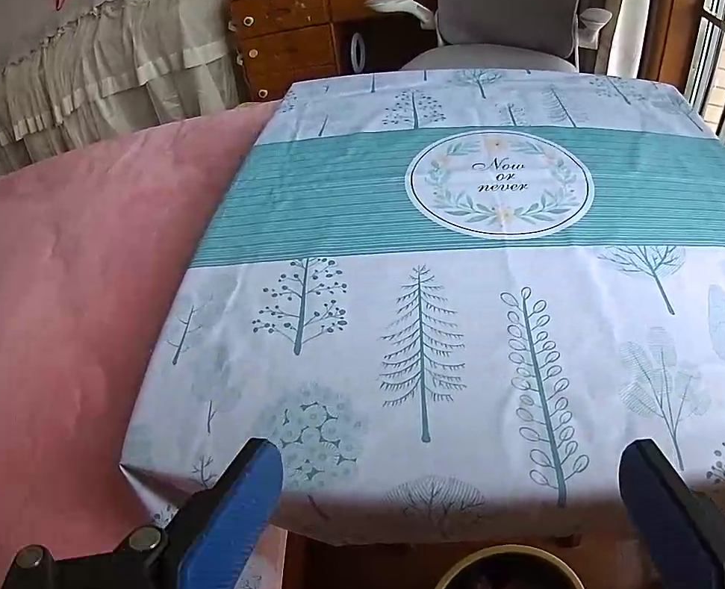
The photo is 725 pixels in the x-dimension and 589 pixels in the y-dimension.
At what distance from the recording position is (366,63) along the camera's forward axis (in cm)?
155.2

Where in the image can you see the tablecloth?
(470, 294)

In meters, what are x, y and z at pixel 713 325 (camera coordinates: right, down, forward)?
(0.289, 0.023, 0.300)

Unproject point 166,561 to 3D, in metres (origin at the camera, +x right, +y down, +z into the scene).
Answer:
(-0.040, 0.049, 0.071)

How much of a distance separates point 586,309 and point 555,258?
61 millimetres

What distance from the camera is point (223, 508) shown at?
3.45 inches

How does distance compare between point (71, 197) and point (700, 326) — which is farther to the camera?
point (71, 197)

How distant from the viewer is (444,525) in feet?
0.942

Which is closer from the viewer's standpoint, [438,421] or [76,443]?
[438,421]

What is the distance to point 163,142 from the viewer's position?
97.4 centimetres

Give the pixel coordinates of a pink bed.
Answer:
(22, 324)

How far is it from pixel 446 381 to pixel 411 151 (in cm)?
30.7

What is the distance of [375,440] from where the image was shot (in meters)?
0.301

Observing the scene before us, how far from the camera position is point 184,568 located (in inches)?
2.71

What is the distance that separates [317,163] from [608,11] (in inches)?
35.05

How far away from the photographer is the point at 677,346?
29.7 centimetres

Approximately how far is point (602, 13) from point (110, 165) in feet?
4.006

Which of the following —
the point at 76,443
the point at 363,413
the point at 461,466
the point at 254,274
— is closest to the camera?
the point at 461,466

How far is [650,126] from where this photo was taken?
1.674 ft
